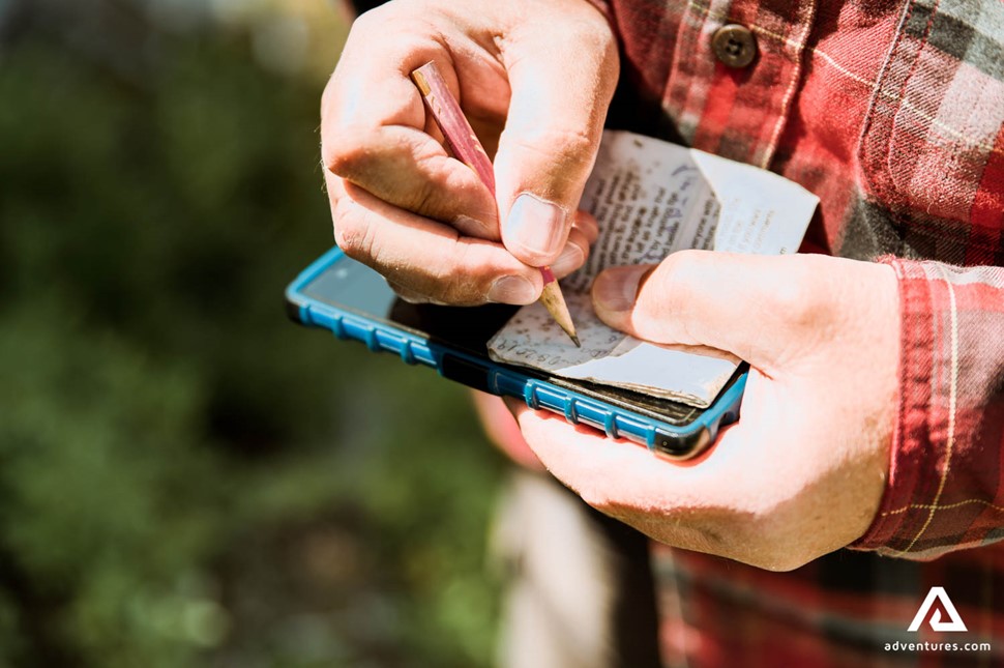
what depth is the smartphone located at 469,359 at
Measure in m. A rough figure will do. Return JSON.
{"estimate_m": 0.44}

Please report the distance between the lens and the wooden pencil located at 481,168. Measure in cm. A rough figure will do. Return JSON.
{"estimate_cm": 42}

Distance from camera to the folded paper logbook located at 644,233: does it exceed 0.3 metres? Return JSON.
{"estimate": true}

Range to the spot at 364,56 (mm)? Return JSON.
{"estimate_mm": 421}

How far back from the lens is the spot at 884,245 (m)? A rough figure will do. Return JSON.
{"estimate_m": 0.42}

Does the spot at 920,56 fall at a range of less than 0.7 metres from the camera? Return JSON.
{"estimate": true}

